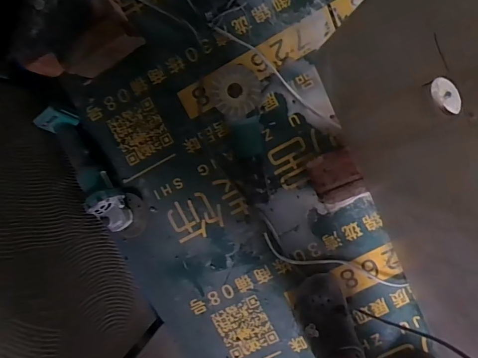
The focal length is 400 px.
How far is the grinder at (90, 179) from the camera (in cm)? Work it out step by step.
Edge pixels: (43, 111), (137, 235)
True span: about 34.0 cm
Span in the image = sqrt((137 - 43)^2 + (235 - 111)^2) = 156 px
Distance = focal length * true span / span in the image = 400 * 34.0 / 156 = 87.2 cm
